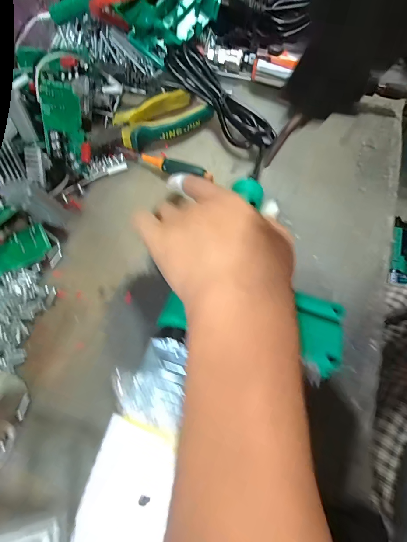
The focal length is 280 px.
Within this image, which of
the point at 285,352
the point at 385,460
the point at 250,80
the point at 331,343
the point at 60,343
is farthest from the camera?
the point at 250,80

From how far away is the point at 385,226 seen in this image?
28.1cm

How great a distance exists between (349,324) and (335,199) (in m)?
0.137

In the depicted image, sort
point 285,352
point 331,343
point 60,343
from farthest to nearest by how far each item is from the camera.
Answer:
point 60,343 → point 331,343 → point 285,352

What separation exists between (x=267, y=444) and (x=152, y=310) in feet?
0.441

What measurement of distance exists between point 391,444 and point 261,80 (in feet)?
1.383

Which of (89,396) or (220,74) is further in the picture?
(220,74)

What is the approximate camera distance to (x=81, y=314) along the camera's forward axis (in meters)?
0.225

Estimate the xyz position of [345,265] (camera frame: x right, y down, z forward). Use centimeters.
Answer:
(12.7, -0.5, 25.4)

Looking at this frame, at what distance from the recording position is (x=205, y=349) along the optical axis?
5.22 inches

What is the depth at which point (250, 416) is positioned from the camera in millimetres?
110

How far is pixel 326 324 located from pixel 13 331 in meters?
0.224

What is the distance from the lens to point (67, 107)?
269 mm

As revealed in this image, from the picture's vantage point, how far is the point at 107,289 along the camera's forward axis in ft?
0.771

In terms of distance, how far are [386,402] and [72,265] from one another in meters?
0.318

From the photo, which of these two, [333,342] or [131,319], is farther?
[131,319]

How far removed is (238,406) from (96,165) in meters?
0.271

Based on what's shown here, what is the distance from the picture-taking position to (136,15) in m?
0.330

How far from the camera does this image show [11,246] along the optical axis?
23.3 centimetres

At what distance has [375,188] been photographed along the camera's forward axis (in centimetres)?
30.4

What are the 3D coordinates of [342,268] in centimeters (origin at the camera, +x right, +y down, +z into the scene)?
(12.4, -0.2, 25.3)

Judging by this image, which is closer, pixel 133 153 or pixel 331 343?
pixel 331 343

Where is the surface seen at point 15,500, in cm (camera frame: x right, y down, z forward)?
(-11.5, 14.1, 17.3)
